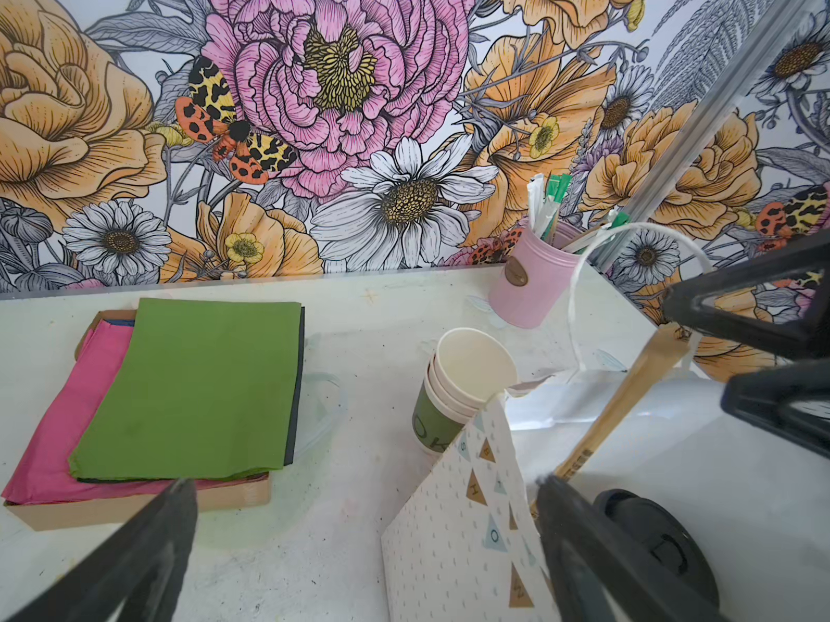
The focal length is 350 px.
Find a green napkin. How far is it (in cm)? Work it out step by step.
Position in the image: (195, 408)
Opposite edges: (110, 388), (294, 393)
Apparent size = sqrt((294 - 110)^2 + (393 - 388)^2) = 184 px
Actual size ≈ 19.4 cm
Depth = focal length * actual size / apparent size = 350 * 19.4 / 184 = 36.9 cm
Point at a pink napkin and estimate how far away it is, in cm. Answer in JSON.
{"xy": [42, 482], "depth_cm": 30.2}
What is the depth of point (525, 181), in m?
0.664
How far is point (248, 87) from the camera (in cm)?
43.3
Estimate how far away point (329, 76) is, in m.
0.451
